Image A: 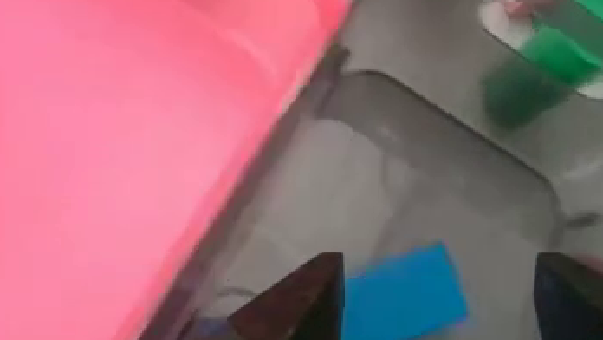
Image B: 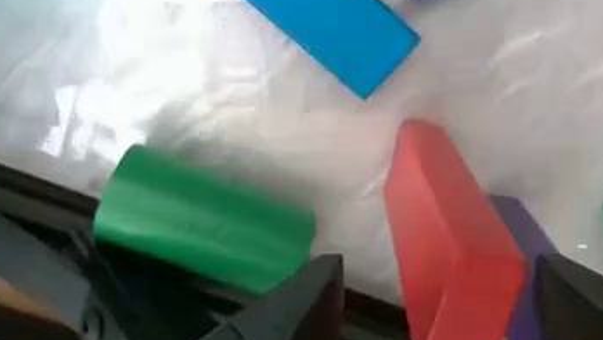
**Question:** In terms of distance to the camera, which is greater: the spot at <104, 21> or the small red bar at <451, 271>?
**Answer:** The spot at <104, 21>.

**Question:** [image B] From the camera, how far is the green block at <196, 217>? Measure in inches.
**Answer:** 6.7 inches.

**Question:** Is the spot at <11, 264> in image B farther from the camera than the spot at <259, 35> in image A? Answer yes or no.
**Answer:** No.

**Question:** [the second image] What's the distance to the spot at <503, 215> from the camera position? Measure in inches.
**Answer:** 7.0 inches.

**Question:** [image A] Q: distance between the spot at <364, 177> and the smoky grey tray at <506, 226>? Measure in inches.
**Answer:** 2.6 inches.

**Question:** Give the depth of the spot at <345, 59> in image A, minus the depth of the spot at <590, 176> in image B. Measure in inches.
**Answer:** 1.2 inches.

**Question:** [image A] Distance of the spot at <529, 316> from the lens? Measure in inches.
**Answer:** 8.9 inches.

